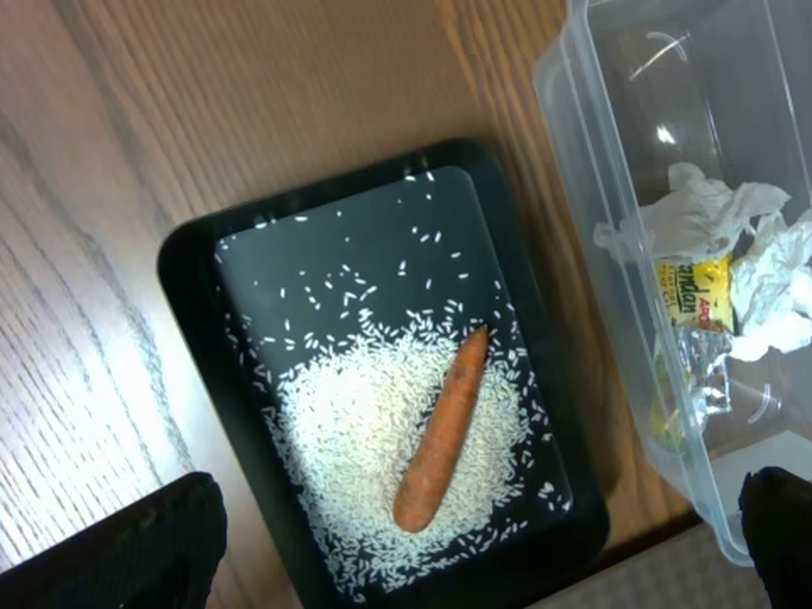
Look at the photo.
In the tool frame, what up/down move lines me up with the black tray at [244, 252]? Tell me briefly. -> Move 0.040 m down.
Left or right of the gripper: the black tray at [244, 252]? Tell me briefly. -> Hmm, left.
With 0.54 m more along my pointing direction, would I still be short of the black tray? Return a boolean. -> false
